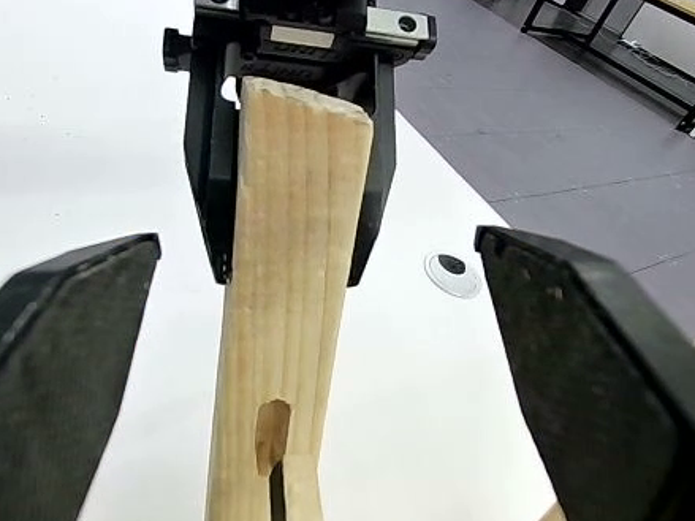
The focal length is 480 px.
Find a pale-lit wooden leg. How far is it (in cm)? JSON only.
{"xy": [303, 141], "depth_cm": 12.5}
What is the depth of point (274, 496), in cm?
14.4
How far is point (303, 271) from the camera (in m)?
0.14
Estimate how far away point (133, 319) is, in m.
0.09
